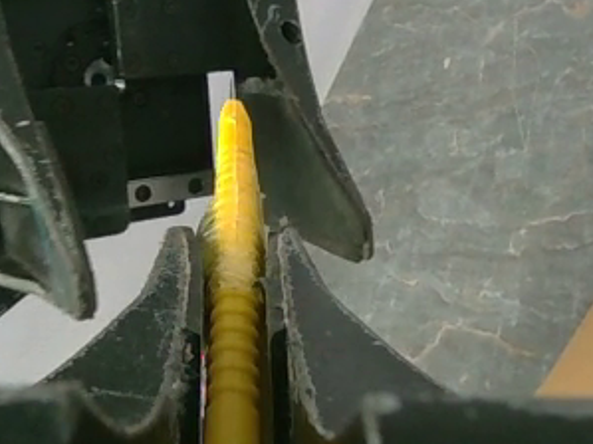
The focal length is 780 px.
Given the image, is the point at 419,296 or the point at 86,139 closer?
the point at 86,139

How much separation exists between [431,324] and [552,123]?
17.5 centimetres

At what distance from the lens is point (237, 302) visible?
120mm

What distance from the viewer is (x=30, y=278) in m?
0.197

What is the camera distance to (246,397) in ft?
0.334

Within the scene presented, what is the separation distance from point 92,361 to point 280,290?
33 millimetres

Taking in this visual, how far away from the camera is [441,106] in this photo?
2.224 feet

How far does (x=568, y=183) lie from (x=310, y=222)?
0.378 m

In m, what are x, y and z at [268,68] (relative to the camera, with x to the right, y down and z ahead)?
(-0.009, -0.048, 0.237)

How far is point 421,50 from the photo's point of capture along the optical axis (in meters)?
0.721

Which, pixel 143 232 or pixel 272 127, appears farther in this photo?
pixel 143 232

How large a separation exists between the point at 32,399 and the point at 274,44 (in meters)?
0.214

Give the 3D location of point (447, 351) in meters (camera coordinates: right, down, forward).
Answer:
(0.110, 0.094, 0.587)

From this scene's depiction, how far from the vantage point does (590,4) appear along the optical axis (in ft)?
1.943

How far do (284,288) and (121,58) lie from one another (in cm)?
15.8

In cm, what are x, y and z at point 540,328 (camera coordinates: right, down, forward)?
(16.2, 7.0, 53.5)

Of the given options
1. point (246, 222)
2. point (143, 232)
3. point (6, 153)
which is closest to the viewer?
point (246, 222)

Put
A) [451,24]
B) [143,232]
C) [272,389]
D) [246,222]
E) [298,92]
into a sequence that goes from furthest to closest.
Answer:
[143,232] > [451,24] > [298,92] > [246,222] > [272,389]

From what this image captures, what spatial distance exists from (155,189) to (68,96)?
45 millimetres

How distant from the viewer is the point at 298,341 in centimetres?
9.3

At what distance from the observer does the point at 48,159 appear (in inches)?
7.32

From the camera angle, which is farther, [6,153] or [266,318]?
[6,153]

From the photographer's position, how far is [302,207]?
230 mm
